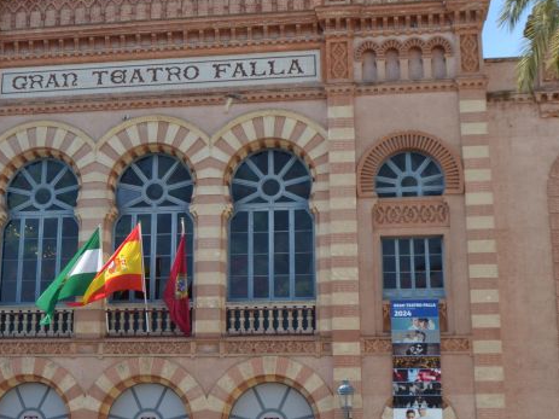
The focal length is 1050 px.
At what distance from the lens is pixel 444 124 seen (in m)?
25.6

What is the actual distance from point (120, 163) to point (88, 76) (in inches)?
103

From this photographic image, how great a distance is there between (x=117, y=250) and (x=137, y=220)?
1663mm

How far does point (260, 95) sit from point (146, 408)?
8145mm

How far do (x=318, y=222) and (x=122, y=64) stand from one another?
6.67 m

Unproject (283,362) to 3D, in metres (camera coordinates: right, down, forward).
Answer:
(0.08, 3.53, 24.16)

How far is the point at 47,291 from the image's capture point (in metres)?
24.0

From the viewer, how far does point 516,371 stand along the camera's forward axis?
24779 mm

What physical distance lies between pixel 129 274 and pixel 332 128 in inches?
241

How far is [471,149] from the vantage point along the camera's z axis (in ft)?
82.8

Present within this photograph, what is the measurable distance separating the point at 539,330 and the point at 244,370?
6905 millimetres

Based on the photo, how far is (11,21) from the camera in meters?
27.4

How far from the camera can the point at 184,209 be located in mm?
25823

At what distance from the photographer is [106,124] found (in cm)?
2644

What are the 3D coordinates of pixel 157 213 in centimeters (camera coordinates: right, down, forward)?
(-304, 9, 2594)

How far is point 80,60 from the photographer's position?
2704 cm

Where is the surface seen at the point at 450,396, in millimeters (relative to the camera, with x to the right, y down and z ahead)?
(3798, 4176, 23766)

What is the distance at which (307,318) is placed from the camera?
24713mm
